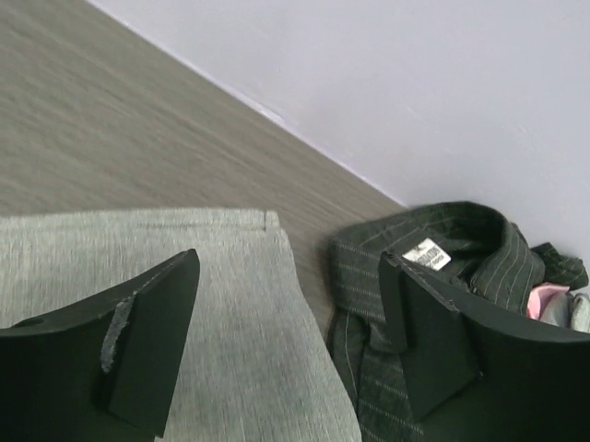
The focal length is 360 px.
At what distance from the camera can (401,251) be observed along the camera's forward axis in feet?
0.82

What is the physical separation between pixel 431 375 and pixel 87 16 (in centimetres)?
26.9

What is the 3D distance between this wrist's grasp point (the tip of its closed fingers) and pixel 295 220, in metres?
0.09

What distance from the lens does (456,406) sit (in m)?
0.08

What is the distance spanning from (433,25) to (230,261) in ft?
0.56

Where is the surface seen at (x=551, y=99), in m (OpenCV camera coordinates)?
(0.154, -0.073, 0.215)

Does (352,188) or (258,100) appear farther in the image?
(352,188)

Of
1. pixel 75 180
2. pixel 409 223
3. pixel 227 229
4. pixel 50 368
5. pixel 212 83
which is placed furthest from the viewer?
pixel 409 223

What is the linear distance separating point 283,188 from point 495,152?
15.1 centimetres

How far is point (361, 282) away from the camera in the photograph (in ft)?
0.69

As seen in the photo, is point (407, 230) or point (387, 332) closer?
point (387, 332)

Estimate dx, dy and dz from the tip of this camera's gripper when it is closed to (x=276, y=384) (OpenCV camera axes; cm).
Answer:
(-0.7, 6.3, 2.9)

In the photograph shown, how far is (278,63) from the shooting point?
0.23 metres

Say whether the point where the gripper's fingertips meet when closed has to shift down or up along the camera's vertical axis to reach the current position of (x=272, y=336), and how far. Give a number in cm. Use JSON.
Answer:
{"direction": "down", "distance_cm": 4.3}

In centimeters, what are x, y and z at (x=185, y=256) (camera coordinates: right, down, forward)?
(-4.3, 1.4, 13.9)

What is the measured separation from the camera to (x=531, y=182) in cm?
26.6

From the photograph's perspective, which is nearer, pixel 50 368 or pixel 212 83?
pixel 50 368

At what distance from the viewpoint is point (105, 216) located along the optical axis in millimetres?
172

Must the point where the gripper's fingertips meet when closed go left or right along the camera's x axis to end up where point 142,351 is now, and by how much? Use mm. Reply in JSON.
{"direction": "left", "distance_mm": 39}

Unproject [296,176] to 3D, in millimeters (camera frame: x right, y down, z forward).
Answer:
(0, -31, 256)

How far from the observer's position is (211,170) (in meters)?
0.22

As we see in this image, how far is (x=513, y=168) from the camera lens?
0.26 meters

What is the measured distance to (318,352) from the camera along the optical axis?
0.617ft

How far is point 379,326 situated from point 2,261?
0.18 metres

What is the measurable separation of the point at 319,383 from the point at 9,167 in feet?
0.58

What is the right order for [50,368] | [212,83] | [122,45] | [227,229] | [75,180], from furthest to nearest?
[212,83] > [122,45] > [227,229] > [75,180] > [50,368]

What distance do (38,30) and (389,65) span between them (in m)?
0.20
